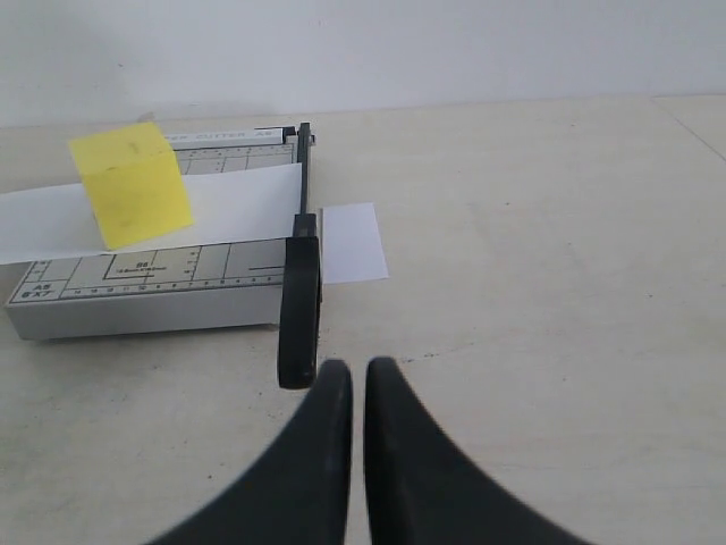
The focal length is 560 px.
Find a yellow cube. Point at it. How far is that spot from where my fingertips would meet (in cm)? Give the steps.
Where the fingertips would meet: at (358, 397), depth ≈ 12.0 cm
Yellow cube: at (127, 165), depth ≈ 36.1 cm
Forward = object depth - fingertip depth = 36.1 - 12.0 = 24.1 cm
Right of the fingertips ≈ -14.9 cm
Down from the fingertips ≈ -8.6 cm
Straight-line distance = sqrt(forward^2 + right^2 + down^2) = sqrt(24.1^2 + (-14.9)^2 + (-8.6)^2) = 29.6 cm
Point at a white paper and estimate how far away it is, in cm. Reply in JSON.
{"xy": [354, 258], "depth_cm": 43.0}
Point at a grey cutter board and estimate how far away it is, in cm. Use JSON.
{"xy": [220, 284], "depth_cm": 35.3}
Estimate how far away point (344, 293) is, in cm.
39.8
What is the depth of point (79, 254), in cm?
38.3
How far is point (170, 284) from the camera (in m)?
0.355
